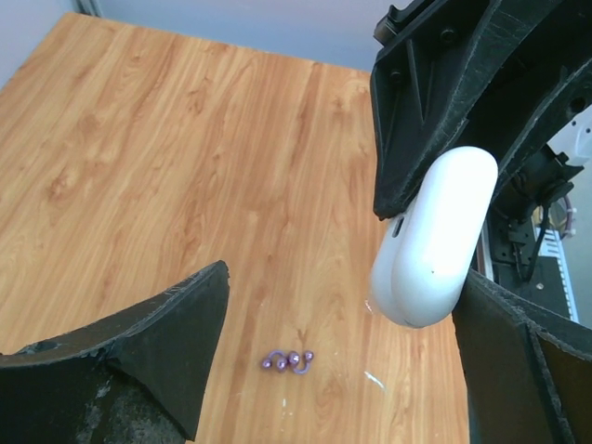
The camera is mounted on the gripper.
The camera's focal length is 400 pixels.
(1) How long is the white earbud seen at (426, 253) in actual size?
Solution: Somewhere around 63 millimetres.
